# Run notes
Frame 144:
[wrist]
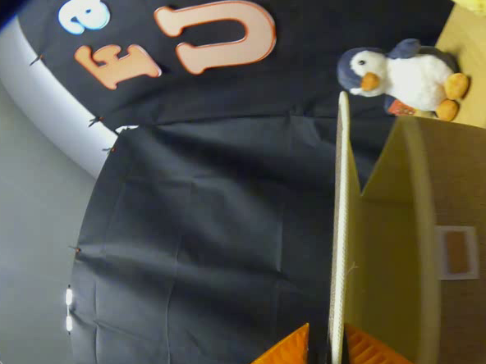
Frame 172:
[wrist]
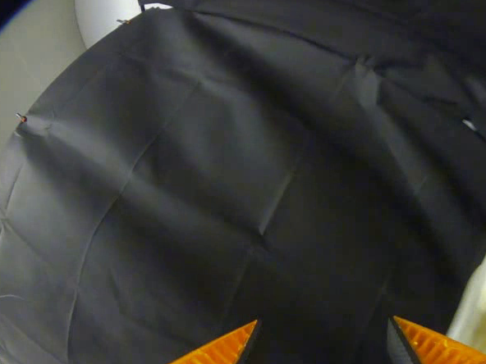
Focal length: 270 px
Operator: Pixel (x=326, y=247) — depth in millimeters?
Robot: 650
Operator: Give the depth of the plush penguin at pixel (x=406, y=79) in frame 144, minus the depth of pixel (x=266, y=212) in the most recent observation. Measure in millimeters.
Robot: -333
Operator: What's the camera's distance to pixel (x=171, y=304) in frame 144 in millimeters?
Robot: 869
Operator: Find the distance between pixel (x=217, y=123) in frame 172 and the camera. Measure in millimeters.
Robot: 775
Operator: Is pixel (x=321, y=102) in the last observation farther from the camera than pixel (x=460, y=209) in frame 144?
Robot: Yes
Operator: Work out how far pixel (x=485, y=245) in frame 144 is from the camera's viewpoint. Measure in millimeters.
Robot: 118
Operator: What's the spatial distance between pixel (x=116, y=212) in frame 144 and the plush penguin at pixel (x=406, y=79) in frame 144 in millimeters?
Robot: 1235
